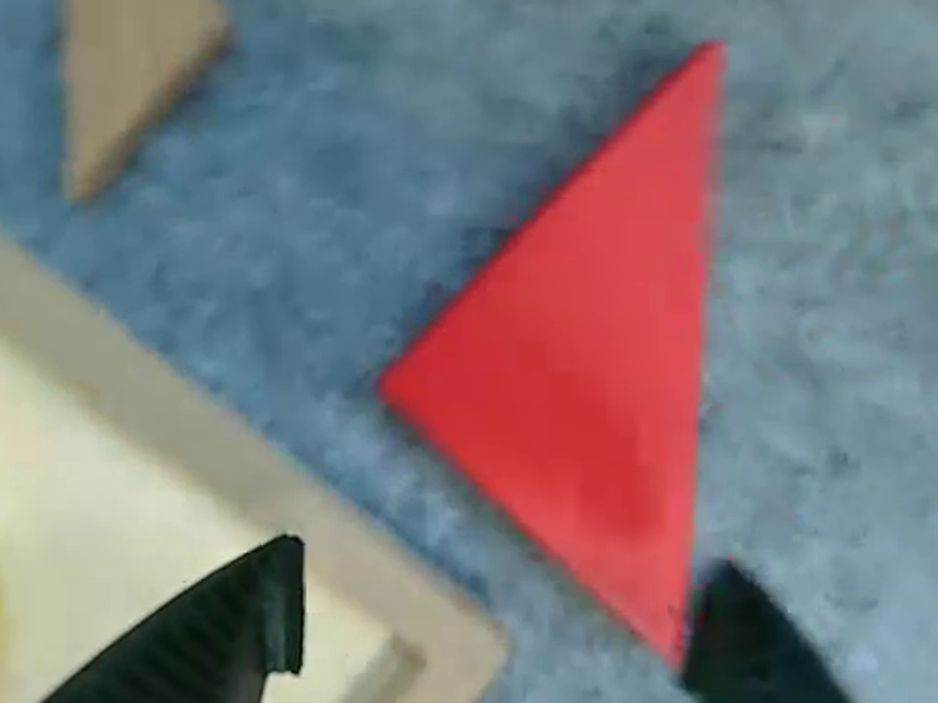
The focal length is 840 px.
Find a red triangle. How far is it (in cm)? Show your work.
Location: (591, 384)
Edge pixels: (420, 336), (702, 354)
Apparent size = √((702 - 420)² + (354 - 336)²) = 283 px
Physical size ≈ 4.4 cm
Distance from the camera = focal length · physical size / apparent size = 840 · 4.4 / 283 = 13.1 cm
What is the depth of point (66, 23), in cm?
12.5
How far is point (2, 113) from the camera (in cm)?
13.1
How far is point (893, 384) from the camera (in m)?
0.135
